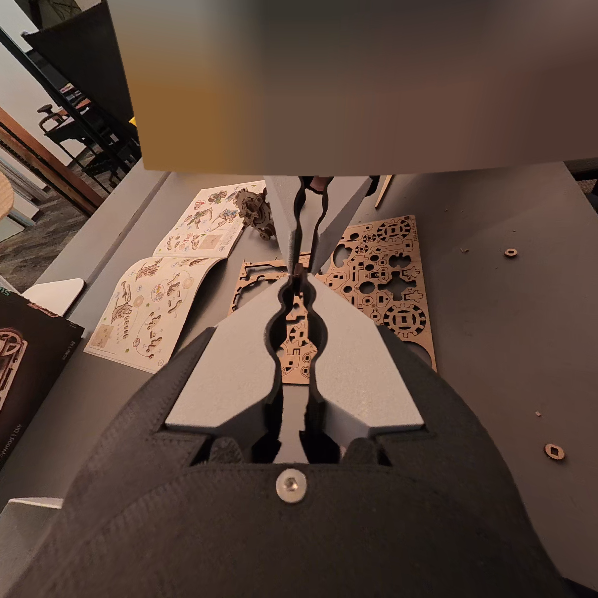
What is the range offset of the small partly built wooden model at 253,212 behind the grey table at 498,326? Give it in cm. 11.2 cm
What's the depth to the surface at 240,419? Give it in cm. 6.7 cm
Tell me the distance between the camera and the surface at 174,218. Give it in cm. 43.9 cm
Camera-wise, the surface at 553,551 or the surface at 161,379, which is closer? the surface at 161,379
